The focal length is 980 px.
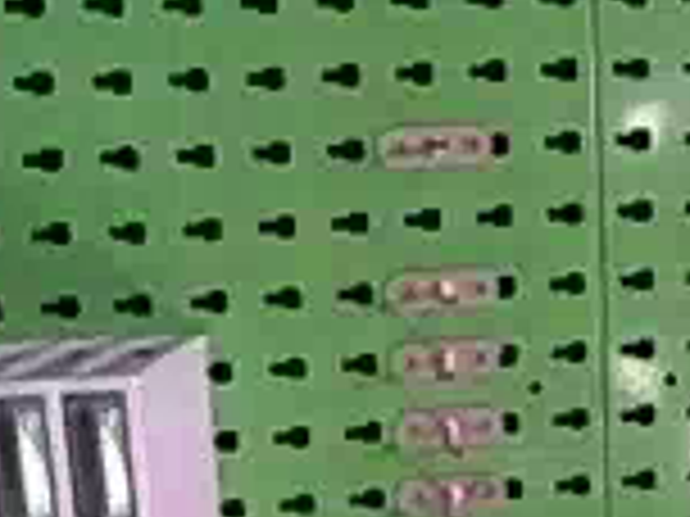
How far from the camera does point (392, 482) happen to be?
2.314ft

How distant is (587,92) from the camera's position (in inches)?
26.30

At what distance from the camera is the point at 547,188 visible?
2.219ft

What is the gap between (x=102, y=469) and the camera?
0.560m

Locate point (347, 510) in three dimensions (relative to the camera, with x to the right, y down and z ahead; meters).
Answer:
(0.003, 0.181, 0.710)

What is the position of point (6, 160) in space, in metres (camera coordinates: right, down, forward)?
(-0.215, -0.062, 0.713)

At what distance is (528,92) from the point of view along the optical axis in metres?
0.673

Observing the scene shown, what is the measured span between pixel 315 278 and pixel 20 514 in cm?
23.5

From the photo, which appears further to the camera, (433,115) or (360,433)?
(360,433)

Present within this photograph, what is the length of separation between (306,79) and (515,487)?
0.328 metres

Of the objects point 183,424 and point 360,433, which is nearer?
point 183,424

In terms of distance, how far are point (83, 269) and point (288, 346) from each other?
0.144 metres

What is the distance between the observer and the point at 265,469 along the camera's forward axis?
71.4cm

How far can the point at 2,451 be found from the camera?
1.895 feet

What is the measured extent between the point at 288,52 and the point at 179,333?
0.205 m

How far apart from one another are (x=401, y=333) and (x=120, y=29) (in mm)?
272

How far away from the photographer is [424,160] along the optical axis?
2.232 ft

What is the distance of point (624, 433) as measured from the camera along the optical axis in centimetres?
68.5

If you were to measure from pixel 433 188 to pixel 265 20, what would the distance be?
6.10 inches

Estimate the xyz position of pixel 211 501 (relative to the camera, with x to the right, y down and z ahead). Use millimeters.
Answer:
(-88, 167, 696)

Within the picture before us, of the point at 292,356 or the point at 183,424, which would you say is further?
the point at 292,356
